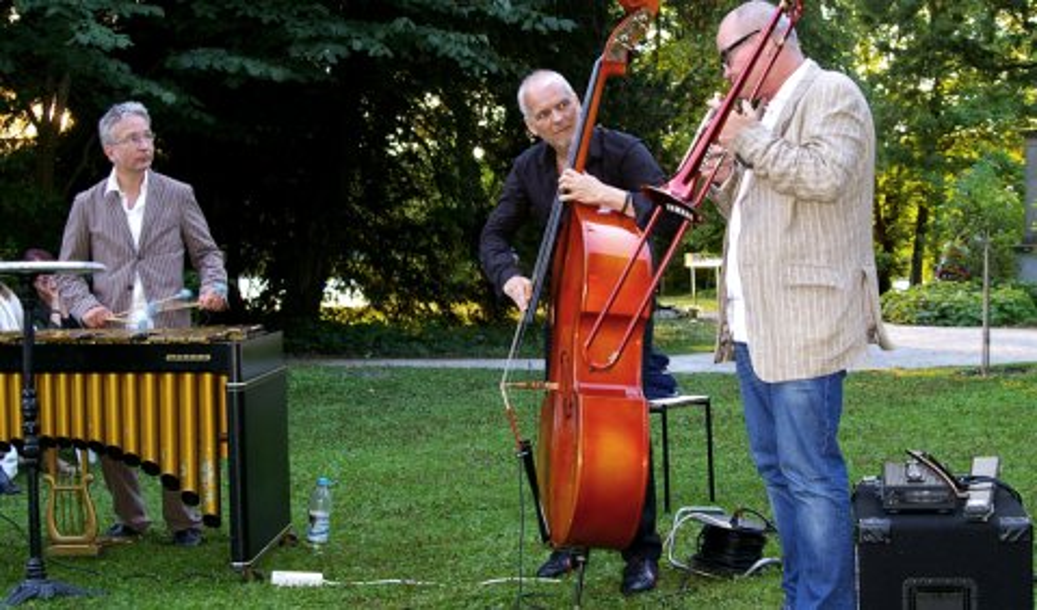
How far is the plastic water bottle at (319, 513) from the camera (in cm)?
653.9
